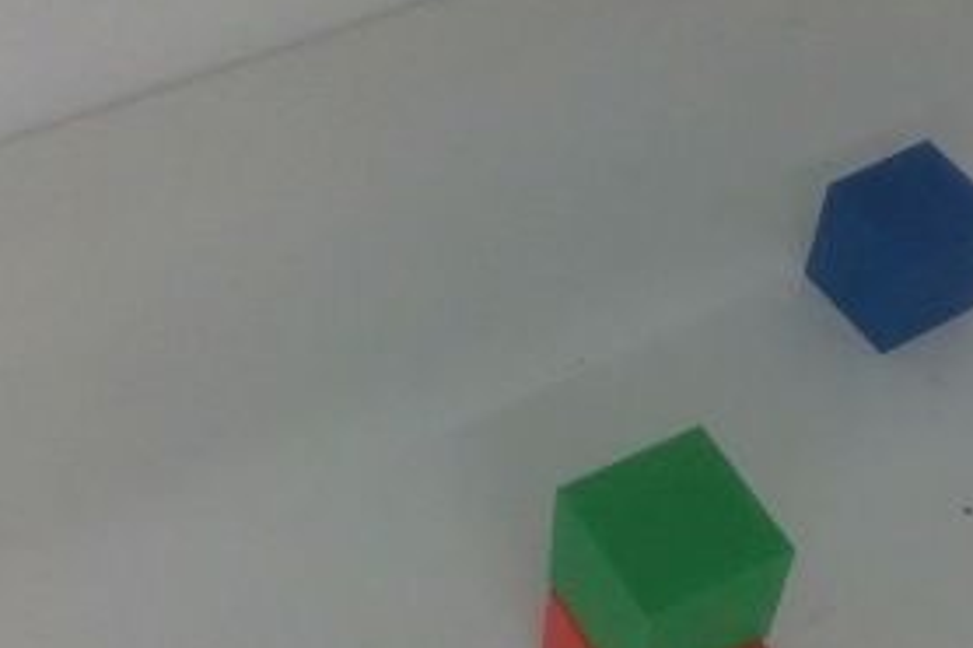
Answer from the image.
Which direction must the green cube @ (670, 551) be moved, horizontally, to be centred in the photograph?
(A) left (B) right
(A) left

If the robot picked up the green cube @ (670, 551), which horizontal direction would it need to carry it to reach the blue cube @ (911, 229)?
(A) right (B) left
(A) right

Would the gripper, opening to 0.1 m, be wide enough for the blue cube @ (911, 229)?
(A) Yes (B) No
(A) Yes

For moving the blue cube @ (911, 229) to the green cube @ (670, 551), state the direction in the image: up or down.
(A) up (B) down
(B) down

